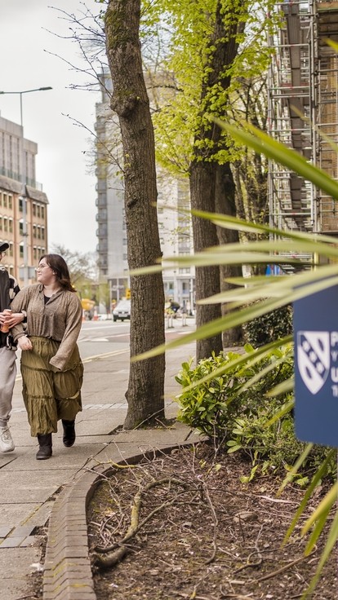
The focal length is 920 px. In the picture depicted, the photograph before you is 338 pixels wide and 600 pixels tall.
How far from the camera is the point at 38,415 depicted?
739 centimetres

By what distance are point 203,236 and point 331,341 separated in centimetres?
1195

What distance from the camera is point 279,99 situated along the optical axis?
19562 mm

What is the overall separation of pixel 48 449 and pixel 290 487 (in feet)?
8.22

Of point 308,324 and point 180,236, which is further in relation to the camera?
point 180,236

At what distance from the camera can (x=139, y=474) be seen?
19.2 feet

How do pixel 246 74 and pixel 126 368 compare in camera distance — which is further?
pixel 126 368

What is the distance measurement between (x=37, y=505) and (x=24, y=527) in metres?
0.53

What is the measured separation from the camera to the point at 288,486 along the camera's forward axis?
18.2 feet

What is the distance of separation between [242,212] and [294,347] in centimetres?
2470

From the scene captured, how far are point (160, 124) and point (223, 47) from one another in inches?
127

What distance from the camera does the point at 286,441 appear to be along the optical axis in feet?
18.6

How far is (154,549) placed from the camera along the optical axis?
14.3ft

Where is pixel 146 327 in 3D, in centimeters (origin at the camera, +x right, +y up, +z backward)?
(-21, -25, -843)

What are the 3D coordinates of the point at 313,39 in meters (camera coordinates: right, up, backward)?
(1.77, 3.21, -11.27)

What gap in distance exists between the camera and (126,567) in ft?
13.5

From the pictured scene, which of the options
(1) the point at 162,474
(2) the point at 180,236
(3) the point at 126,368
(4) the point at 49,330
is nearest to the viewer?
(1) the point at 162,474

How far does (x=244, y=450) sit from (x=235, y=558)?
2.02 m

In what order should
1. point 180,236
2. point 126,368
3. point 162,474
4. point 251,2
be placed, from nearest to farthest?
1. point 162,474
2. point 251,2
3. point 126,368
4. point 180,236

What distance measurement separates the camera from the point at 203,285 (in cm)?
1416

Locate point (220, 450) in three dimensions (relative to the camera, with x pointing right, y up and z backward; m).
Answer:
(0.36, -1.05, -6.36)

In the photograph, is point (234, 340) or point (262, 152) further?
point (234, 340)

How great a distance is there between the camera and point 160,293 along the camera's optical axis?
8531mm
